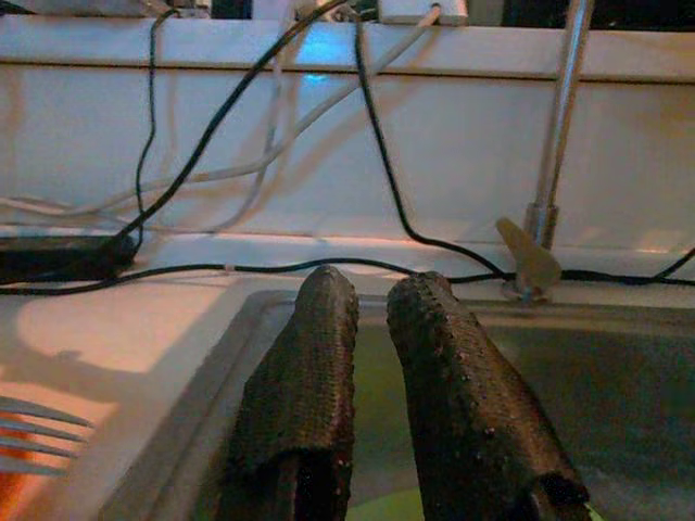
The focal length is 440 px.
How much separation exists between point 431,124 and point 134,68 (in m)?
0.275

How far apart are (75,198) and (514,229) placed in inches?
16.38

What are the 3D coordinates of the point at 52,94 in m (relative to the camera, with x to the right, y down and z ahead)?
(-0.275, -0.148, 0.403)

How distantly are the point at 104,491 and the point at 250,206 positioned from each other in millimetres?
291

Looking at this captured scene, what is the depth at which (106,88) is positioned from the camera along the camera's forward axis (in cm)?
39.7

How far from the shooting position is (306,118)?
355mm

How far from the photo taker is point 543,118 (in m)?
0.393

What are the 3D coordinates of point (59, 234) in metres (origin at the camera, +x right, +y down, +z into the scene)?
(-0.294, -0.020, 0.440)

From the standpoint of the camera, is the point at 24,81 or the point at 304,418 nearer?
the point at 304,418

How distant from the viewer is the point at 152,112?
0.395m

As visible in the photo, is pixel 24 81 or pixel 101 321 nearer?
pixel 101 321

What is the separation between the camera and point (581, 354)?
371 mm

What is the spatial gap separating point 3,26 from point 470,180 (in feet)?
1.443

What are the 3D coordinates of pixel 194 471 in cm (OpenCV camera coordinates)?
(-7.2, 10.2, 20.3)

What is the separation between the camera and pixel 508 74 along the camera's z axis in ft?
1.249

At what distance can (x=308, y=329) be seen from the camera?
7.5 centimetres

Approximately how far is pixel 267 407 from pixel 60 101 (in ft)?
1.503

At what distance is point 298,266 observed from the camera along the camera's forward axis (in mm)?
444

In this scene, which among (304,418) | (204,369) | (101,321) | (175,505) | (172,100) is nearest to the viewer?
(304,418)

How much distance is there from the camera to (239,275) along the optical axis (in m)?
0.437

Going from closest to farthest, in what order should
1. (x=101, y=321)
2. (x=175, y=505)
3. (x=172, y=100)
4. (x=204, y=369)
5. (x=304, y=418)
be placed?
(x=304, y=418) < (x=175, y=505) < (x=204, y=369) < (x=101, y=321) < (x=172, y=100)

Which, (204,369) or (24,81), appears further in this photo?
(24,81)

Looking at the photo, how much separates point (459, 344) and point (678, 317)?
41.3 centimetres
